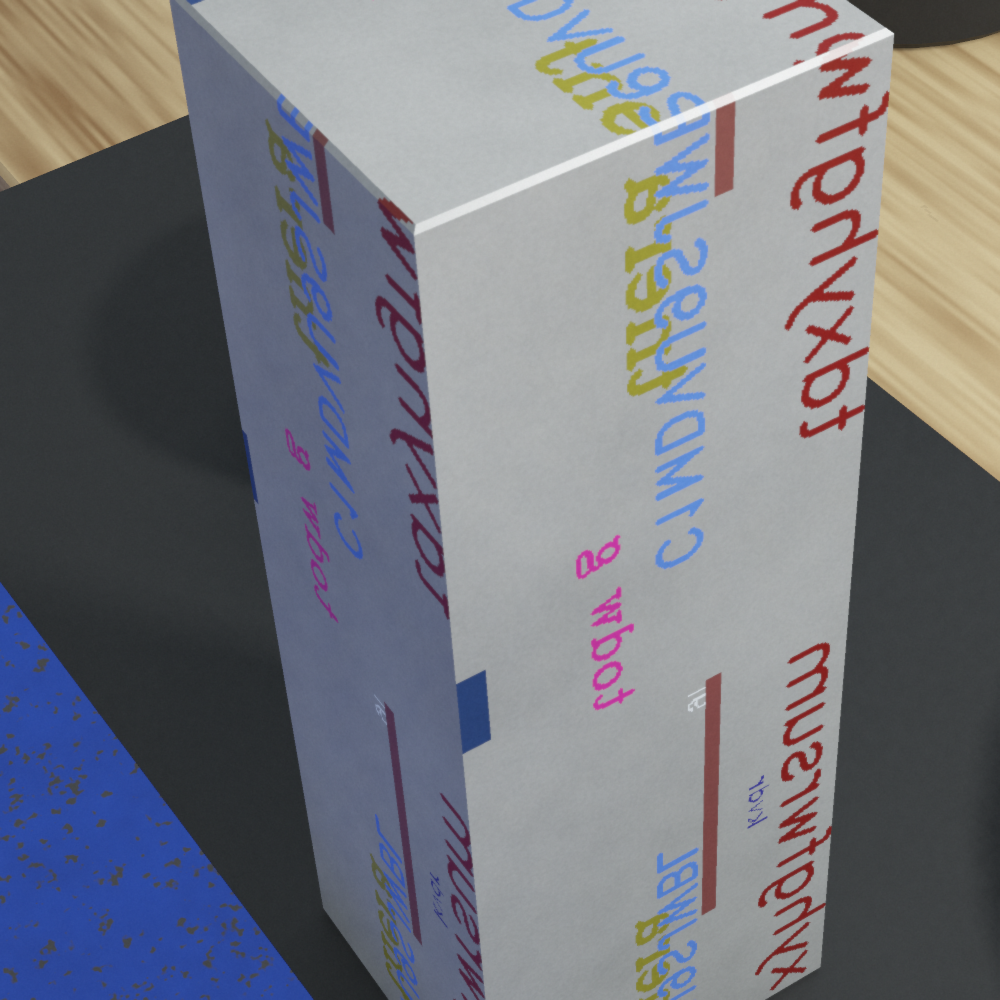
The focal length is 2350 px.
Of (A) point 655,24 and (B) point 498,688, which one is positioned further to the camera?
(B) point 498,688

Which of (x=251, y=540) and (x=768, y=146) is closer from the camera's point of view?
(x=768, y=146)

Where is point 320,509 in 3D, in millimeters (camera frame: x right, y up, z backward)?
(-28, -1, -364)

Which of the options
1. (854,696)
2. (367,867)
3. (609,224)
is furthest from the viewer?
(854,696)

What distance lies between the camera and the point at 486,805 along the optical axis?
1.192 feet

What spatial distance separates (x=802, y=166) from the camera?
0.316 meters

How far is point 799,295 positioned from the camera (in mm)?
332

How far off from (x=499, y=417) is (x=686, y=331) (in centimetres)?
3.0

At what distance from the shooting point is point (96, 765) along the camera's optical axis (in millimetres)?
1714

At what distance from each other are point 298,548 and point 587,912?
80mm

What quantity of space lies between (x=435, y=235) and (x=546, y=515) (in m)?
0.057

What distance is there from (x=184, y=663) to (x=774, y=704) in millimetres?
176

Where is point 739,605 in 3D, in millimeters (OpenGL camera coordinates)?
(38, -17, -369)

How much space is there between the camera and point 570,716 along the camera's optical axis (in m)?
0.362

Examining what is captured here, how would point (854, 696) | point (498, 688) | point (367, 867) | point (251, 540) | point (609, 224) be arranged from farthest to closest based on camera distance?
point (251, 540)
point (854, 696)
point (367, 867)
point (498, 688)
point (609, 224)

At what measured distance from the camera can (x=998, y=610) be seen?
52.4 centimetres

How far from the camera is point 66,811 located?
1684 mm

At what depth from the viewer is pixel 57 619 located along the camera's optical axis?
0.536 meters

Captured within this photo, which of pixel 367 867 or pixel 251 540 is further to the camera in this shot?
pixel 251 540

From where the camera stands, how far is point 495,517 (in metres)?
0.324

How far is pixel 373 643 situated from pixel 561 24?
105 mm

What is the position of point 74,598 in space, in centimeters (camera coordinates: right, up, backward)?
(-9.8, -2.3, -54.1)

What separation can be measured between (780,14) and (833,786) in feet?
0.519
